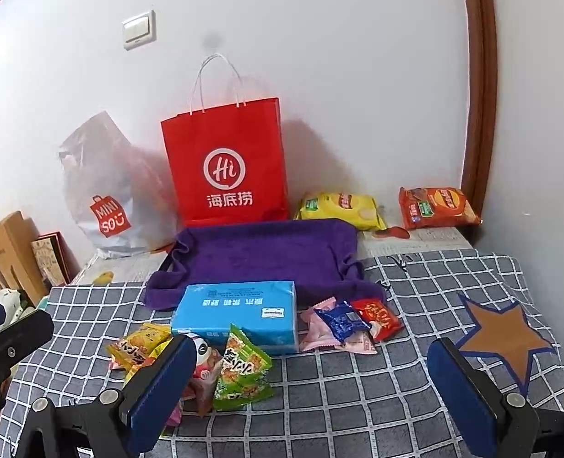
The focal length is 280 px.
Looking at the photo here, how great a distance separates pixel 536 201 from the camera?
0.387m

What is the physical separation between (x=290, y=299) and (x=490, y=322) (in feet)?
0.968

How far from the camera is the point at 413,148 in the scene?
60.9cm

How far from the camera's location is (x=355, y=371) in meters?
0.293

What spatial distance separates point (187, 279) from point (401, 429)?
0.409 metres

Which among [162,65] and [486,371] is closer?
[486,371]

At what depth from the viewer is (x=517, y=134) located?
42.3cm

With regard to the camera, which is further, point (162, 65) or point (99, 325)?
point (162, 65)

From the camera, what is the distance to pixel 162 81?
0.553 metres

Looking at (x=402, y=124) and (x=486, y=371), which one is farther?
(x=402, y=124)

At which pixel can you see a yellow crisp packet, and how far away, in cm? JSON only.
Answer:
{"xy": [343, 210], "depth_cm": 57.8}

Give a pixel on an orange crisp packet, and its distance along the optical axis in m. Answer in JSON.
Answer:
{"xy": [436, 207], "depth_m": 0.564}

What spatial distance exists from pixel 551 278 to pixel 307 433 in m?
0.508

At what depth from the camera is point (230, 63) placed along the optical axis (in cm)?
53.8

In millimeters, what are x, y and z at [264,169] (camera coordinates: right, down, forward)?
(-34, -112, 522)

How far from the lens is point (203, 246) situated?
573 mm

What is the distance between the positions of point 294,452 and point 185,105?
2.188 feet

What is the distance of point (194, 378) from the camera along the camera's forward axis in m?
0.262

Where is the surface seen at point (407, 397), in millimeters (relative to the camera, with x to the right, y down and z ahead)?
(135, 183, 246)
